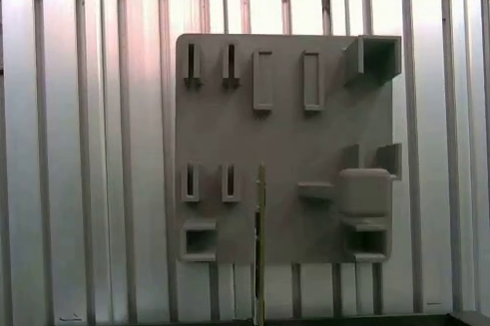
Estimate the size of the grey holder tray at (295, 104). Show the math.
Actual size ~ 21.6 cm
Edge pixels: (287, 264), (288, 36)
Size in the image = sqrt((288 - 287)**2 + (264 - 36)**2) = 228 px
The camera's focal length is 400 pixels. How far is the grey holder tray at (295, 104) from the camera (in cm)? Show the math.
Depth = focal length * actual size / size in the image = 400 * 21.6 / 228 = 37.9 cm
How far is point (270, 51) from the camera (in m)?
0.36
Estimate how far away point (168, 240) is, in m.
0.38
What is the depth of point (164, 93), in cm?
37.9
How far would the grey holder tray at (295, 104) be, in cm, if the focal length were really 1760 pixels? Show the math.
Depth = focal length * actual size / size in the image = 1760 * 21.6 / 228 = 166.7 cm
